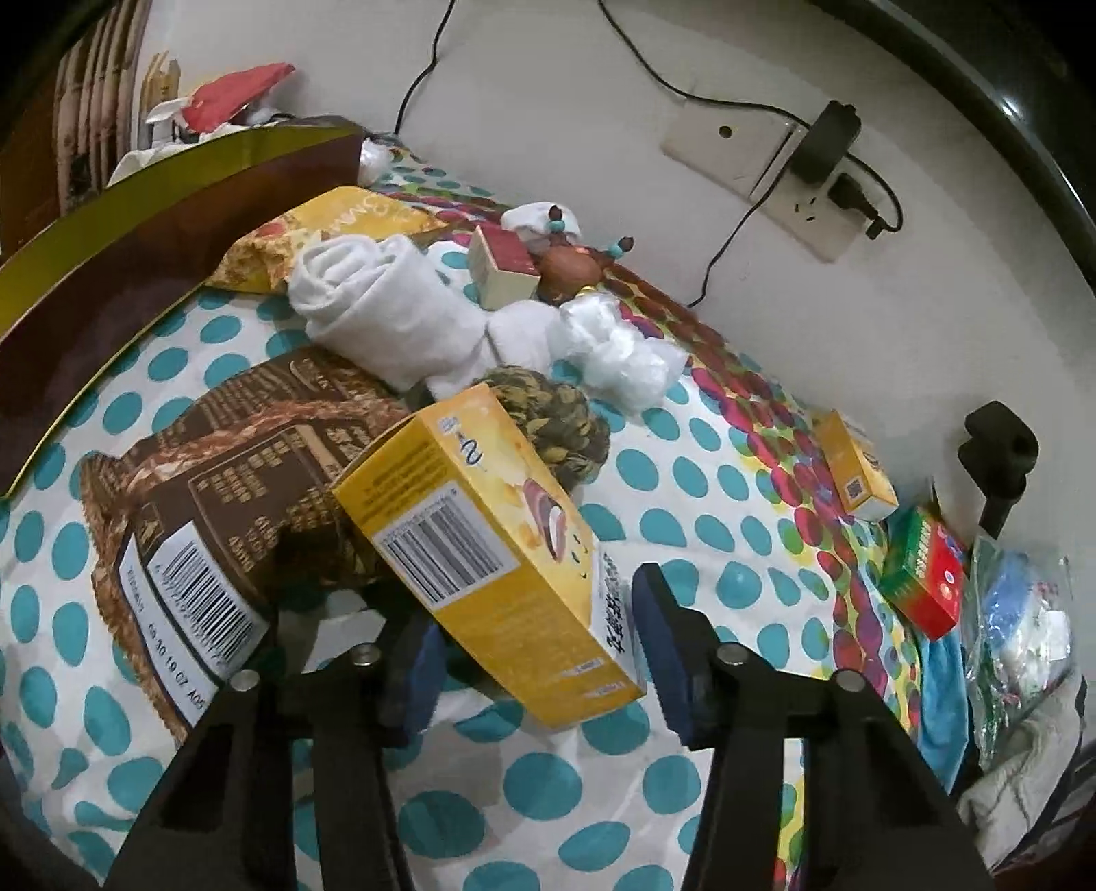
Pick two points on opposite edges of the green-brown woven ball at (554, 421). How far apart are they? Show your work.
True span ≈ 5.0 cm
Edges: (504, 367), (600, 469)
Apparent span = sqrt((600 - 504)^2 + (469 - 367)^2) = 140 px
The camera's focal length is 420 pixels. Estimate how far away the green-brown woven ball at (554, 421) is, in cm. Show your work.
Depth = focal length * true span / apparent span = 420 * 5.0 / 140 = 15.0 cm
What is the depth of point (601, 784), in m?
0.114
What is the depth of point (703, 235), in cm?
30.6
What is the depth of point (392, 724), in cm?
6.0
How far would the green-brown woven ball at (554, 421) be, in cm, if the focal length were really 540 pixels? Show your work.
Depth = focal length * true span / apparent span = 540 * 5.0 / 140 = 19.3 cm
